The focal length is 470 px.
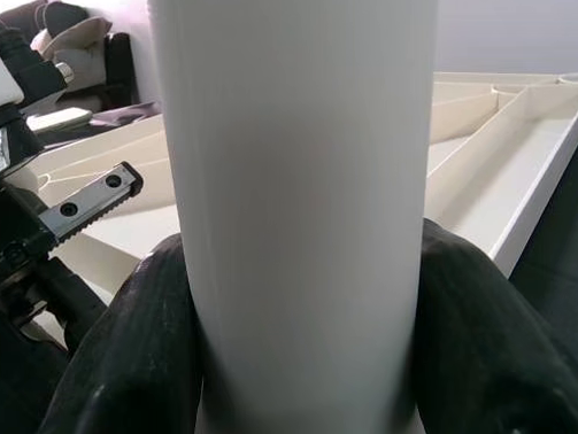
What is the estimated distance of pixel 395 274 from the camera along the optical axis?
2.53 inches

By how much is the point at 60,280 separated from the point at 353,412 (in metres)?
0.113

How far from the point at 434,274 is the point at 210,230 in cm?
3.3

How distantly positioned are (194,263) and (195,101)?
2.2cm

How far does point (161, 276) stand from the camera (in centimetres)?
6.6

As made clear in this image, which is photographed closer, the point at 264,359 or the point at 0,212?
the point at 264,359

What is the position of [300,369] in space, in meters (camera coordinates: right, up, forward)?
(0.001, -0.021, 0.064)

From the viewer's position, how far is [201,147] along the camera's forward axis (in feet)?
0.191

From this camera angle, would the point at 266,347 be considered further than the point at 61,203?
No

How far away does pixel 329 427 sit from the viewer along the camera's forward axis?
6.7 centimetres

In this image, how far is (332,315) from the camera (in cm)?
6.2

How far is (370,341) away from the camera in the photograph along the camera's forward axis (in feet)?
0.214

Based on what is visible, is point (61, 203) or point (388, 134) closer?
point (388, 134)

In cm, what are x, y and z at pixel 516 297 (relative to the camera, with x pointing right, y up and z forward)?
(3.0, -1.1, 6.3)

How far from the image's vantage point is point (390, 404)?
0.071m

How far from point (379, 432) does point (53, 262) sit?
4.67 inches

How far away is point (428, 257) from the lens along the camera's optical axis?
0.230 ft

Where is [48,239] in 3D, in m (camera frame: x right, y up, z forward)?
(-0.071, -0.007, 0.131)

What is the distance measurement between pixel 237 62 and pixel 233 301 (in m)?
0.031

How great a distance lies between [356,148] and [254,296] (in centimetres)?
2.3

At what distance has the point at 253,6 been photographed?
0.053 m
